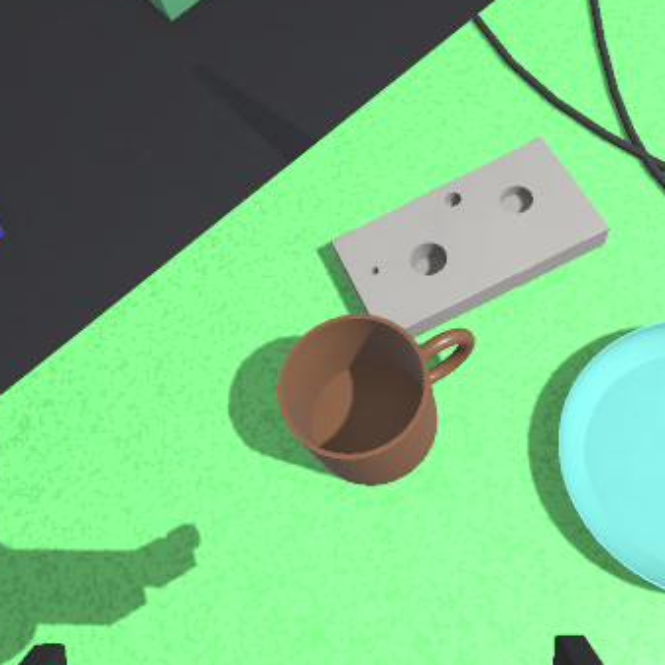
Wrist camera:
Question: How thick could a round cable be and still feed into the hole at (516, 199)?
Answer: 23 millimetres

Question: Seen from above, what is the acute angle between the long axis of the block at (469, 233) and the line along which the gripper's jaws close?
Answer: 23 deg

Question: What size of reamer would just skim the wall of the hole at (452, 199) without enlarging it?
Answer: 12 millimetres

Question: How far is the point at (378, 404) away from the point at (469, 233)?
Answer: 137 millimetres

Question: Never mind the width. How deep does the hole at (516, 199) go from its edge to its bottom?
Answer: 10 millimetres

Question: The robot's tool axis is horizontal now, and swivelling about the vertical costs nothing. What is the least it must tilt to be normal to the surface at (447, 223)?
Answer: 90 deg

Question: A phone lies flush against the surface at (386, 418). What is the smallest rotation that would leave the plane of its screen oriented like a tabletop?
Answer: 0 deg

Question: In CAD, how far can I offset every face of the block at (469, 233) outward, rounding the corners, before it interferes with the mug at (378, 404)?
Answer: 7 millimetres

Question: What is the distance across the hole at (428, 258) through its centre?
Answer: 26 millimetres

